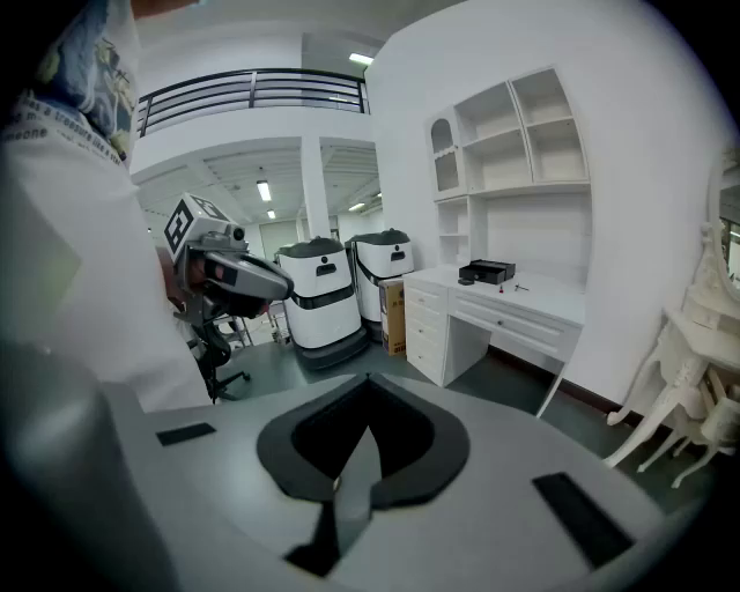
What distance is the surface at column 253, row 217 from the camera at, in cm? 417.7 cm
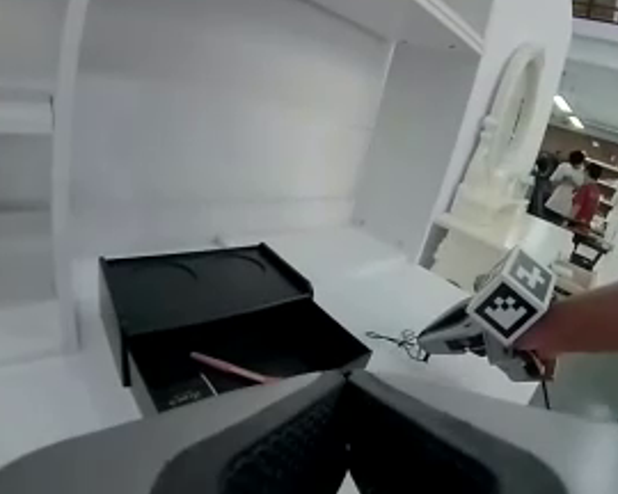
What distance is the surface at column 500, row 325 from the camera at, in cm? 35.0 cm
